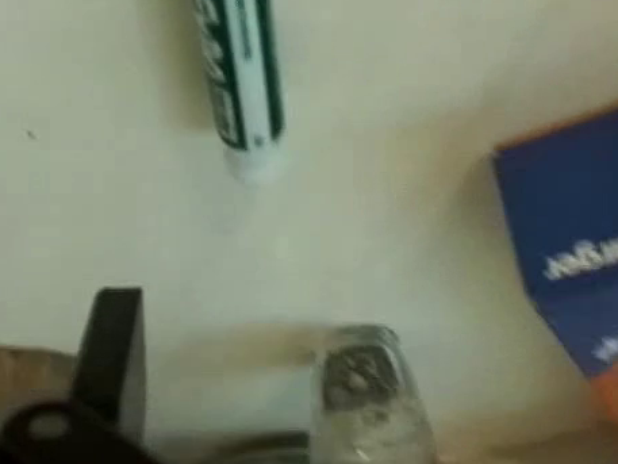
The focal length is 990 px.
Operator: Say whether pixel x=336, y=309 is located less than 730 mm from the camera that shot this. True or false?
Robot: true
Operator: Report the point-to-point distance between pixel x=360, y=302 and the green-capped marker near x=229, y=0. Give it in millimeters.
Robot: 200 mm
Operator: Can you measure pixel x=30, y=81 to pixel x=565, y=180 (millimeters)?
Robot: 146 mm
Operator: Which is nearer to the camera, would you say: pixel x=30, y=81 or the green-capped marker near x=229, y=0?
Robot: the green-capped marker near x=229, y=0
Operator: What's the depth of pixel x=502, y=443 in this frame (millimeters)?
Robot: 555 mm
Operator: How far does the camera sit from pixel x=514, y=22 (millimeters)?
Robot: 246 mm
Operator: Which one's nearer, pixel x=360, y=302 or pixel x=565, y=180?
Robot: pixel x=565, y=180
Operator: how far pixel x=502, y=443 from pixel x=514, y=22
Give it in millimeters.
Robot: 355 mm
